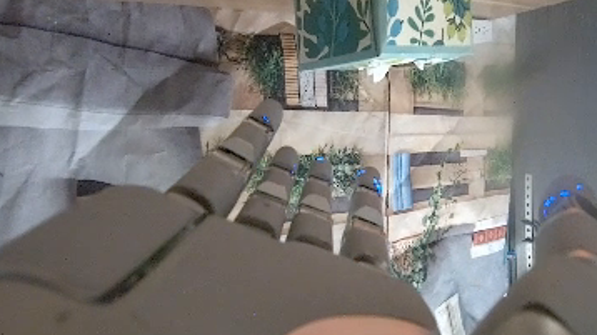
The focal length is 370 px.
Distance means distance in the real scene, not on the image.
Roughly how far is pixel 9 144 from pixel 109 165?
109 millimetres

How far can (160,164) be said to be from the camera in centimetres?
57.2

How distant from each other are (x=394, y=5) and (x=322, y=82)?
0.442m

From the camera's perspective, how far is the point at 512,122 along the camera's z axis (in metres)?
1.000

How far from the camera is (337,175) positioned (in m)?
0.714

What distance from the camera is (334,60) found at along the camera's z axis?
0.943ft

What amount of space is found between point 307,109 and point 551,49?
1.666 metres

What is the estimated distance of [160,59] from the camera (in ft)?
1.894

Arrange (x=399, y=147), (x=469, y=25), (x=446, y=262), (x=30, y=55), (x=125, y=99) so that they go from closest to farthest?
(x=469, y=25), (x=30, y=55), (x=125, y=99), (x=399, y=147), (x=446, y=262)

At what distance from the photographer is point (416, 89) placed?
78.9cm

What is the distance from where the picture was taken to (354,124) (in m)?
0.721

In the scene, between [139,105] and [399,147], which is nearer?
[139,105]

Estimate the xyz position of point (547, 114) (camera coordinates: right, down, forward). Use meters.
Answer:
(1.285, -0.253, 1.765)

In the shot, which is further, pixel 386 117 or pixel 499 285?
pixel 499 285

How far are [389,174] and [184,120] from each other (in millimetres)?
415

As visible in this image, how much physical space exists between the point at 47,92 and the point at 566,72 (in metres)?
1.999

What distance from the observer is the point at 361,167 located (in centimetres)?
73.6

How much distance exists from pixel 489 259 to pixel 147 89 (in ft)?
3.017

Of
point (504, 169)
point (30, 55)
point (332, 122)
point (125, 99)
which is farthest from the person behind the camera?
point (504, 169)

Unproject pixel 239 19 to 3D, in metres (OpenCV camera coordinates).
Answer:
(-0.091, -0.221, 0.607)

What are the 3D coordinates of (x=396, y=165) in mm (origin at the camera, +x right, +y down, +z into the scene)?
(213, -4, 780)

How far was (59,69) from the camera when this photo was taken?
1.696 feet

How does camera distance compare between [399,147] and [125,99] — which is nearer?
[125,99]
